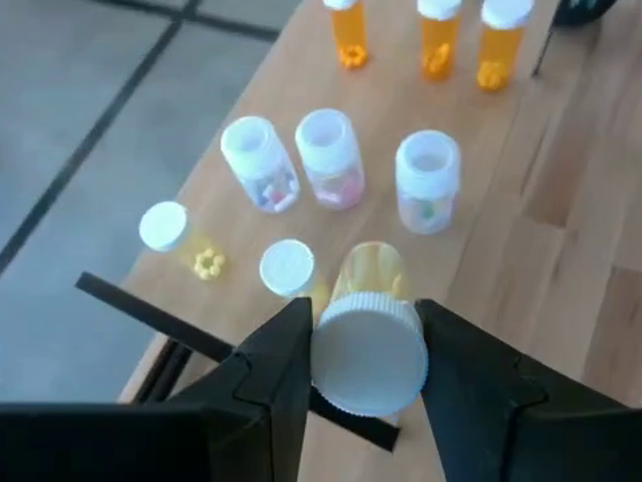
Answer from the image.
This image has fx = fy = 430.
**Question:** Depth to pixel (x=308, y=261), please.
1: 33.2 cm
2: 20.3 cm
3: 12.4 cm
4: 7.6 cm
**Answer:** 2: 20.3 cm

**Question:** Nearer to camera: pixel (x=417, y=192), or the white-capped yellow bottle at (x=365, y=351)?
1: the white-capped yellow bottle at (x=365, y=351)
2: pixel (x=417, y=192)
**Answer:** 1: the white-capped yellow bottle at (x=365, y=351)

**Question:** Hey, which is nearer the camera, pixel (x=185, y=159) or pixel (x=416, y=257)?
1: pixel (x=185, y=159)
2: pixel (x=416, y=257)
**Answer:** 2: pixel (x=416, y=257)

**Question:** Estimate depth: pixel (x=4, y=379).
1: 63.2 cm
2: 272.2 cm
3: 131.1 cm
4: 565.0 cm
**Answer:** 3: 131.1 cm

**Question:** Check the photo: how much farther is pixel (x=86, y=121) than pixel (x=443, y=350)?
1: 110.4 cm
2: 235.5 cm
3: 75.6 cm
4: 161.2 cm
**Answer:** 4: 161.2 cm

**Question:** Measure how far pixel (x=308, y=261) and the white-capped yellow bottle at (x=365, y=351) are from each other.
1: 6.9 cm
2: 4.1 cm
3: 11.5 cm
**Answer:** 3: 11.5 cm

**Question:** Report the point-to-point distance between pixel (x=86, y=121) and pixel (x=417, y=192).
1: 435.9 cm
2: 281.0 cm
3: 181.1 cm
**Answer:** 3: 181.1 cm

